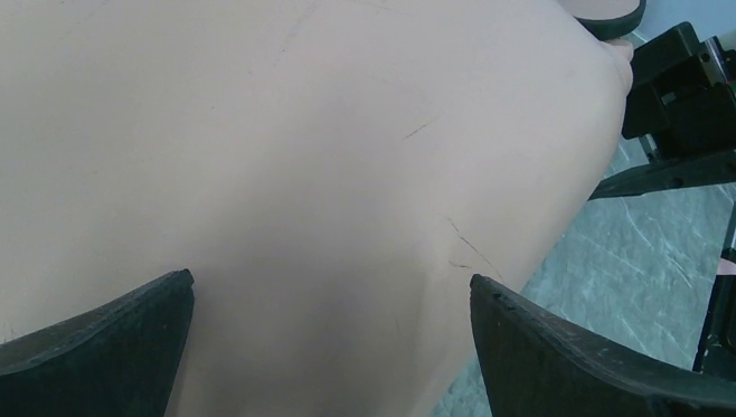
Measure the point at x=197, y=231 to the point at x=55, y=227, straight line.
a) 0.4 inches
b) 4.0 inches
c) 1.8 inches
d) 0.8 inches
c
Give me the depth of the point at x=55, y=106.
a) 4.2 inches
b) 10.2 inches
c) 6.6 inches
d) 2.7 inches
c
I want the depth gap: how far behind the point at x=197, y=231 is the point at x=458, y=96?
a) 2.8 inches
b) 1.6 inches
b
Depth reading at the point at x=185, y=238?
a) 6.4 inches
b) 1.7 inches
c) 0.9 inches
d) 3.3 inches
a
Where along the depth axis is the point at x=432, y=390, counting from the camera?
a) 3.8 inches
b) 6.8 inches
b
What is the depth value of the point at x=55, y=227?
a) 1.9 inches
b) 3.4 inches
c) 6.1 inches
c
